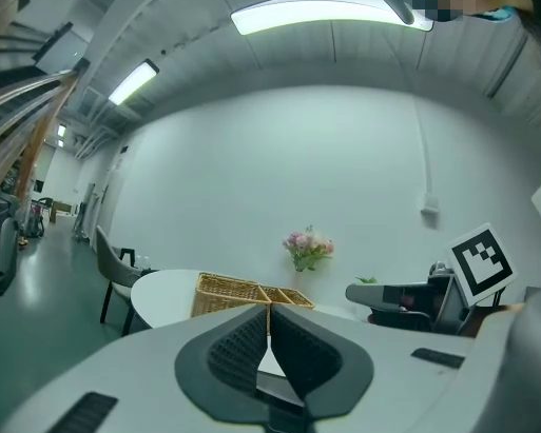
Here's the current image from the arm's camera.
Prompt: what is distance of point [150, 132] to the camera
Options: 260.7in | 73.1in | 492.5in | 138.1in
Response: 73.1in

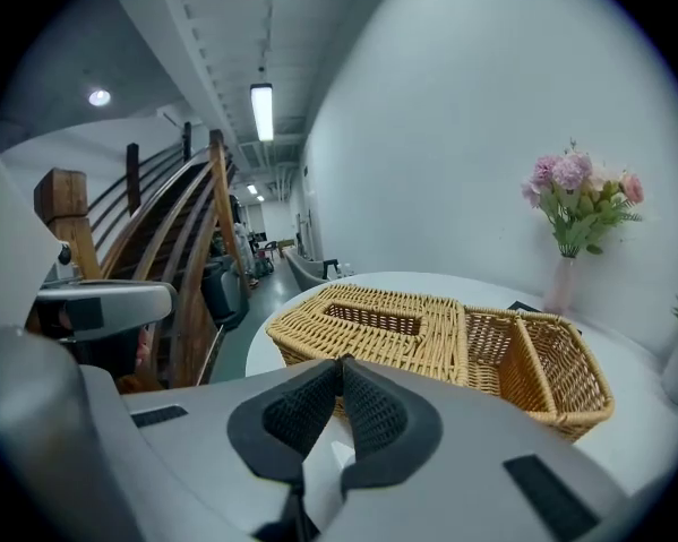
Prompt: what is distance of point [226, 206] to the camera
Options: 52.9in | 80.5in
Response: 80.5in

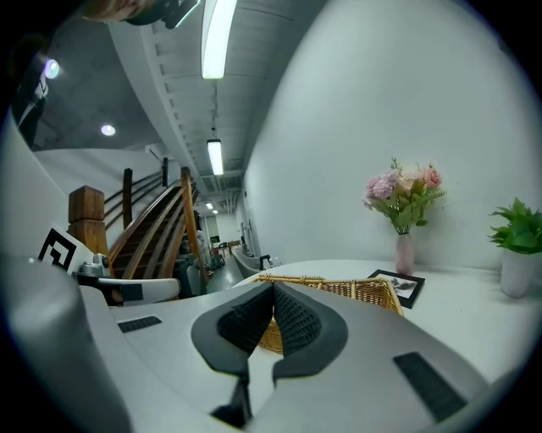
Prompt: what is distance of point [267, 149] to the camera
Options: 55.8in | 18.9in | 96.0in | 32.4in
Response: 55.8in

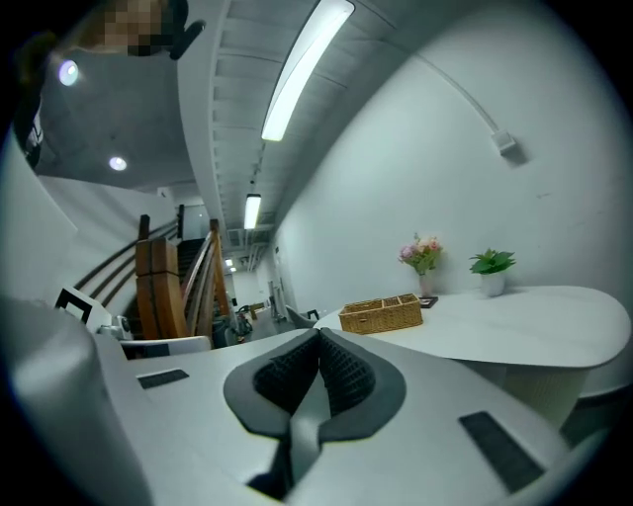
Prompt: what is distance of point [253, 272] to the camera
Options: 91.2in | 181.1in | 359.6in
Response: 181.1in

